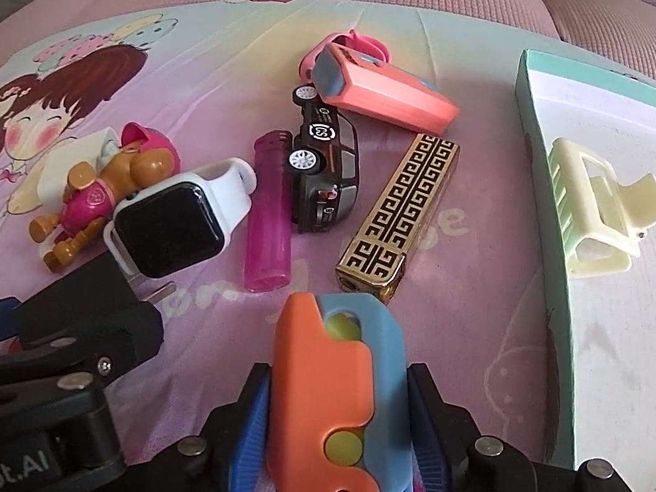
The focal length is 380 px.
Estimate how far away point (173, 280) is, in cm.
15.0
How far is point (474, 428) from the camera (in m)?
0.08
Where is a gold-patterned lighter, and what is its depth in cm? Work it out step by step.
Position in the image: (371, 265)
Opposite edges: (375, 203), (423, 229)
Apparent span = √((423 - 375)² + (229 - 203)²) = 55 px
Real span ≈ 2.1 cm
Distance from the camera = focal length × real span / apparent span = 380 × 2.1 / 55 = 14.5 cm
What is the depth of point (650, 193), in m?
0.12
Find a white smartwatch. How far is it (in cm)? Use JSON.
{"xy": [173, 225], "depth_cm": 12.5}
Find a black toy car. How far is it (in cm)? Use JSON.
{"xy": [323, 163], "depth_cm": 13.9}
